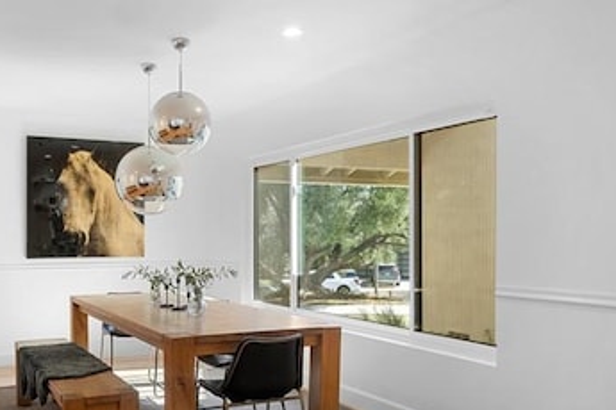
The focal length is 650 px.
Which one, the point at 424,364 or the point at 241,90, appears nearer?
the point at 424,364

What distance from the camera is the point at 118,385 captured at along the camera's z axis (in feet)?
10.6

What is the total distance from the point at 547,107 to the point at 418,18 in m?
0.84

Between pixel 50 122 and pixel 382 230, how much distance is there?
333 centimetres

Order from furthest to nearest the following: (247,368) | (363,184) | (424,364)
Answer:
(363,184) > (424,364) > (247,368)

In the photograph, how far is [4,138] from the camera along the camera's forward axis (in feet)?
18.7

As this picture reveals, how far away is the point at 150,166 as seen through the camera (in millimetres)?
3828

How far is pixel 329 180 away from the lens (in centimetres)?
531

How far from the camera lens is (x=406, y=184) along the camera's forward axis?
14.6 ft

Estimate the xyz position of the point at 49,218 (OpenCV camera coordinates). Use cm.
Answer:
(-243, 12, 587)

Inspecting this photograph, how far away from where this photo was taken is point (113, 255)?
6208mm

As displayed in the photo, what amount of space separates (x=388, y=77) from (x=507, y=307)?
1.67 metres

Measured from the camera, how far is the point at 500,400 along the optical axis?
141 inches

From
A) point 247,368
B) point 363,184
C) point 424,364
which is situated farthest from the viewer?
point 363,184

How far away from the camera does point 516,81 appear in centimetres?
359

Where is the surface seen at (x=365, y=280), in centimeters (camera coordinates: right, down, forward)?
(40, 56, 486)

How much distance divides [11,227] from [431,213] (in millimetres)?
3768

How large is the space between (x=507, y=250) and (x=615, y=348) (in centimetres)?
71

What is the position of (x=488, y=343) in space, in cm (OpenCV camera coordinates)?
(100, 79, 386)

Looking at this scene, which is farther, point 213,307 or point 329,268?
point 329,268

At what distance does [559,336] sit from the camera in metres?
3.34

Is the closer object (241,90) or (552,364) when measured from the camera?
(552,364)

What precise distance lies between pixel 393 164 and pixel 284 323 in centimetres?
158
